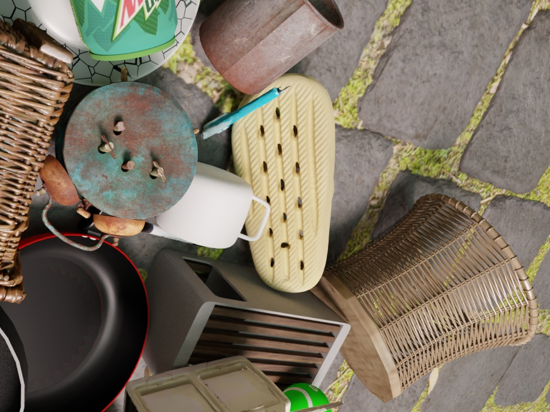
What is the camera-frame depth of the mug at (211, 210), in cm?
56.3
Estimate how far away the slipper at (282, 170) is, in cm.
61.7
